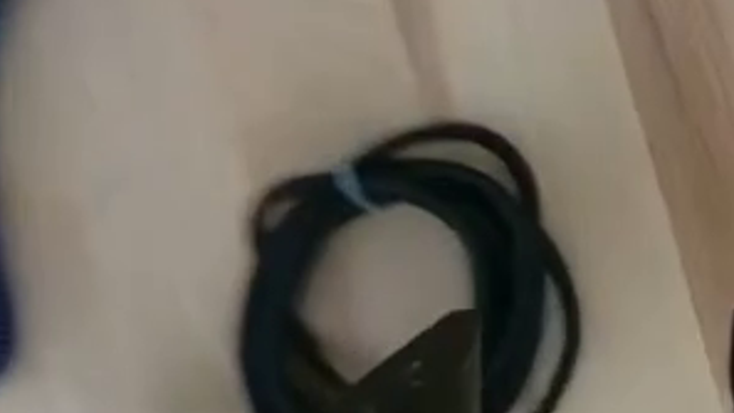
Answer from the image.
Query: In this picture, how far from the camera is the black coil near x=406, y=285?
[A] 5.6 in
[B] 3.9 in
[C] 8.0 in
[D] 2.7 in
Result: C
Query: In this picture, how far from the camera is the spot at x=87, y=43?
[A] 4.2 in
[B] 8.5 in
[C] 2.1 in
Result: B
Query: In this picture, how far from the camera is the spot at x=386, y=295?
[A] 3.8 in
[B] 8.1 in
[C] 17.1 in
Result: B
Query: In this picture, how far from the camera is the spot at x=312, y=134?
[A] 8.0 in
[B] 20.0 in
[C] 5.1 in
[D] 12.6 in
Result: A
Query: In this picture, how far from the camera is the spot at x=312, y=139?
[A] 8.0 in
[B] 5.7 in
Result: A
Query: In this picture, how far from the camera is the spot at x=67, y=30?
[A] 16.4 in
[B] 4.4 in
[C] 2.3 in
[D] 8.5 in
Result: D
